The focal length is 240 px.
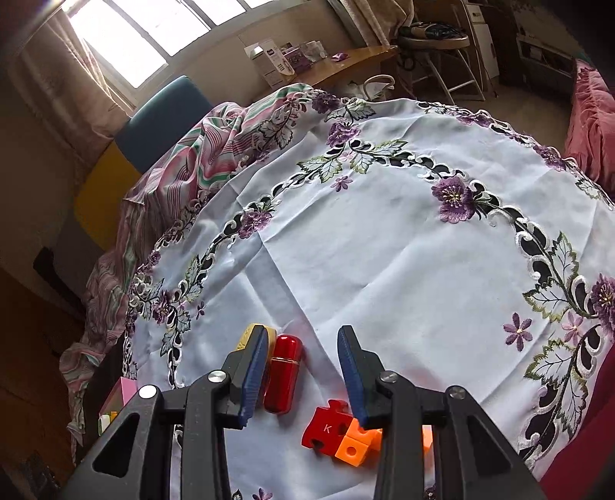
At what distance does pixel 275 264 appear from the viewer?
0.28m

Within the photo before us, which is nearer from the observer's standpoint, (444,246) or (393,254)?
(444,246)

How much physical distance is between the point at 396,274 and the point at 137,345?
47.1cm

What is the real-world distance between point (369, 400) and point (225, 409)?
0.157 ft

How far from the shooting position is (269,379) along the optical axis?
192 millimetres

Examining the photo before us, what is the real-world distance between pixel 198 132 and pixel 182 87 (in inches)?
13.73

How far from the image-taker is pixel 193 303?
0.34m

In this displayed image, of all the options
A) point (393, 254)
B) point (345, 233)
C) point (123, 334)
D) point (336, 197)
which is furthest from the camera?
point (123, 334)

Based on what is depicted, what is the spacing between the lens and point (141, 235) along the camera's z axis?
1.808ft

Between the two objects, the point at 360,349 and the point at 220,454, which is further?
the point at 360,349

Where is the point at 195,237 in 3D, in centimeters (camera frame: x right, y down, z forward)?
(-20.5, -6.1, 42.0)

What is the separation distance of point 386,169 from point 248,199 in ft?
0.73

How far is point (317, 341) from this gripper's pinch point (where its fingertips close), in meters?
0.09

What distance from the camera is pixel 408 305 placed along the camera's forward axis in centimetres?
18.4

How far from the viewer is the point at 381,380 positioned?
7.5 cm

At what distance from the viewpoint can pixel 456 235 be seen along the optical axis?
188mm

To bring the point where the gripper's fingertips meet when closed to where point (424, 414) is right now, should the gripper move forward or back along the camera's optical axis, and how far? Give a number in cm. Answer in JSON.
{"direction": "back", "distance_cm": 6.8}

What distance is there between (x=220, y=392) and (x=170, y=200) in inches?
20.35

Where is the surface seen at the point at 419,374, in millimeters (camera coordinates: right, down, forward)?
(89, 80, 150)

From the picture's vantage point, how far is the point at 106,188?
0.67 metres

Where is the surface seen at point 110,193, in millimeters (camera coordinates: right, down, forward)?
(-772, -302, 680)

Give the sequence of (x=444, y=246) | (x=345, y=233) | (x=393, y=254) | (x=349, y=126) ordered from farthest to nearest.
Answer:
(x=349, y=126) > (x=345, y=233) > (x=393, y=254) > (x=444, y=246)

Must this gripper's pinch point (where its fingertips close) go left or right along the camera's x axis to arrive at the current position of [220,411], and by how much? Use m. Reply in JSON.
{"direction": "left", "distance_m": 0.027}

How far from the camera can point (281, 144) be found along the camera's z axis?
399 millimetres

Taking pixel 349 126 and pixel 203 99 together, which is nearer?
pixel 349 126

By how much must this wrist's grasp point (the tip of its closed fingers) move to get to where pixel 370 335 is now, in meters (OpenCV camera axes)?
(0.056, 0.020, 0.058)

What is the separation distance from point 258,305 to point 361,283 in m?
0.12
